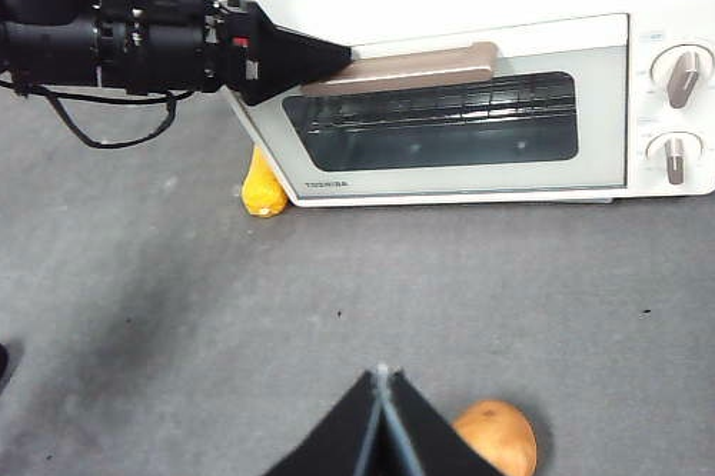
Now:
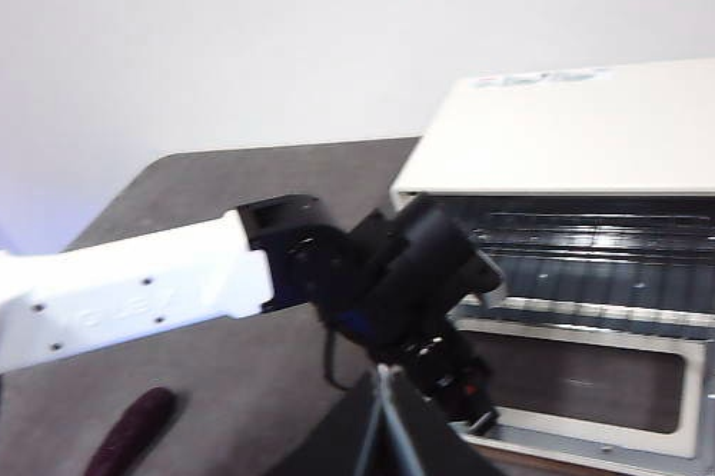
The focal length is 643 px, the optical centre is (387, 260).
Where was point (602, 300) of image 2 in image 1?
[481, 165]
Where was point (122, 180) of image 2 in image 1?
out of view
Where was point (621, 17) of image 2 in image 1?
out of view
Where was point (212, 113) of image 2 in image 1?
out of view
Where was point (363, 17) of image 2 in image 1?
out of view
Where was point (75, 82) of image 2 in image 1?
out of view
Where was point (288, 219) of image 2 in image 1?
moved
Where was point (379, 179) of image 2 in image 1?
hidden
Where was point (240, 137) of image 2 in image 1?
hidden
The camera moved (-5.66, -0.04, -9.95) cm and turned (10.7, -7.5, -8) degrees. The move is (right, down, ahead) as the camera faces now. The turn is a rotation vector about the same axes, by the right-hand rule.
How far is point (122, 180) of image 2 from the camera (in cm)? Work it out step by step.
In image 1: out of view, so can't triangulate
Estimated depth: about 131.9 cm
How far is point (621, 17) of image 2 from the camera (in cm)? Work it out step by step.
In image 1: out of view, so can't triangulate
Estimated depth: about 81.4 cm
